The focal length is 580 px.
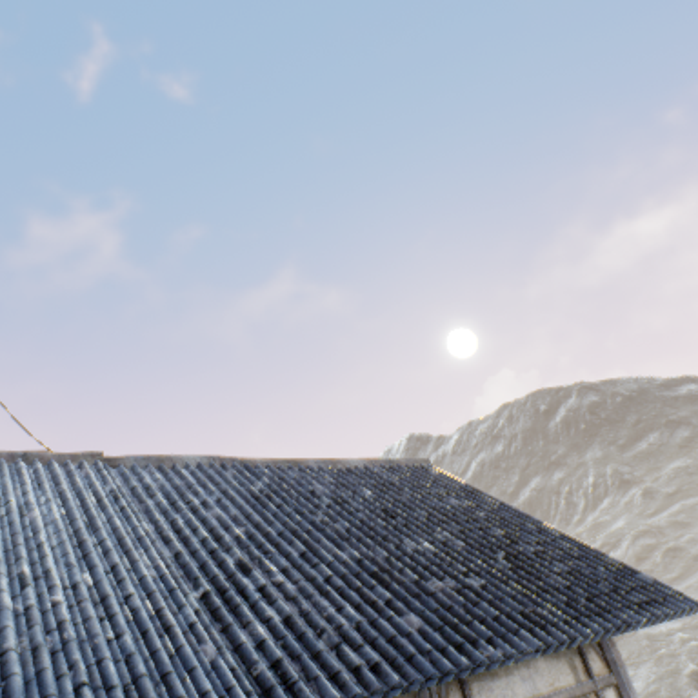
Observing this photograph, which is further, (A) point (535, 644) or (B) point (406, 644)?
(A) point (535, 644)

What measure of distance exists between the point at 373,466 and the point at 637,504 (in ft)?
249

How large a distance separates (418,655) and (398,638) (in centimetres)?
22

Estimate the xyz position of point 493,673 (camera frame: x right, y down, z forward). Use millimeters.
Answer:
(1319, 3028, 6063)

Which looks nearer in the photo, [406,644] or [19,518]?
[406,644]

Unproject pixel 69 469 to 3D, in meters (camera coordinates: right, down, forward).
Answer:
(-3.43, 1.45, 7.05)

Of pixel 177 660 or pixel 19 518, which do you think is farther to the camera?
pixel 19 518

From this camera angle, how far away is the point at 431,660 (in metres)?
5.10

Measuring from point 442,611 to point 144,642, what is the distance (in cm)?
278

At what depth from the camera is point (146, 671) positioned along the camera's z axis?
13.4 feet

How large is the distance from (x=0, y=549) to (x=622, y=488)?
3505 inches

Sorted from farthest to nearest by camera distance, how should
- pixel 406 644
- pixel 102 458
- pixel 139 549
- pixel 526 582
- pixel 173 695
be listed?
pixel 102 458 > pixel 526 582 > pixel 139 549 > pixel 406 644 > pixel 173 695

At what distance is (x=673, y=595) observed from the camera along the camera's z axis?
7535 millimetres

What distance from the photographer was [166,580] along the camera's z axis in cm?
518

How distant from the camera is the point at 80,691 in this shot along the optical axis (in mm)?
3733

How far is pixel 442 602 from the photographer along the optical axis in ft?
19.9

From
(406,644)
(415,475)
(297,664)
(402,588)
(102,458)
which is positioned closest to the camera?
(297,664)

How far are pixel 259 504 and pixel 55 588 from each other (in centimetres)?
306

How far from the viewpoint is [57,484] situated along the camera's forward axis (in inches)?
260

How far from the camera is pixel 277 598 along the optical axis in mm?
5372

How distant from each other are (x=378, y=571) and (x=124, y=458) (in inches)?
145

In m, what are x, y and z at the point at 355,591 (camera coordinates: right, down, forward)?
(0.02, 2.29, 5.92)

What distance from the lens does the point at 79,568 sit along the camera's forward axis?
5127 millimetres
